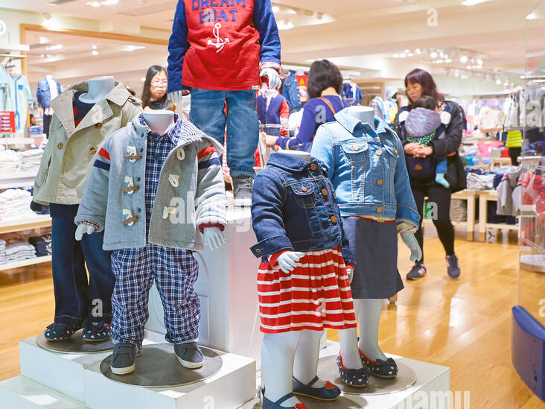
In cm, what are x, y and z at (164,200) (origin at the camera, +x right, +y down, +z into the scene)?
(-36, -1, 219)

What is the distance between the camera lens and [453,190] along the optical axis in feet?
19.6

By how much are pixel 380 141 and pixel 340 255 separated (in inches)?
19.7

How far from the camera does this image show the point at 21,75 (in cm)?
795

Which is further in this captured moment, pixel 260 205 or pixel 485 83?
pixel 485 83

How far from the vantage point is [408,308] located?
5.25 m

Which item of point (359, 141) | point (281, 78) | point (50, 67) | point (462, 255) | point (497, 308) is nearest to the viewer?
point (359, 141)

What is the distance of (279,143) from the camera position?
4.07 metres

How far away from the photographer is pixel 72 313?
263cm

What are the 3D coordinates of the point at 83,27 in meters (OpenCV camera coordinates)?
(-3.16, -2.93, 11.03)

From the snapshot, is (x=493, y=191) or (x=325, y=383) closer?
(x=325, y=383)

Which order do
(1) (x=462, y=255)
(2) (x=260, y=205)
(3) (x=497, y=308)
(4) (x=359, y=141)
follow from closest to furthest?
(2) (x=260, y=205) → (4) (x=359, y=141) → (3) (x=497, y=308) → (1) (x=462, y=255)

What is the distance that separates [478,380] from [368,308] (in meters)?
1.60

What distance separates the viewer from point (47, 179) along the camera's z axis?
2.56m

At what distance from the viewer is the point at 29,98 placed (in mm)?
7965

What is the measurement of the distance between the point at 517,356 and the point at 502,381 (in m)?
0.22

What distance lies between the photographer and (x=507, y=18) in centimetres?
1079

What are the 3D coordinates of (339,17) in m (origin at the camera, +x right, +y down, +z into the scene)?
(1.13, -3.18, 11.76)

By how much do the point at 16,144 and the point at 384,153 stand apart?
5.50 m

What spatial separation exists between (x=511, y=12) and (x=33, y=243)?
26.7 feet

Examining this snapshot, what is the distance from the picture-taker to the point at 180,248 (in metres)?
2.22

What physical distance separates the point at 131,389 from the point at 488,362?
8.91 feet
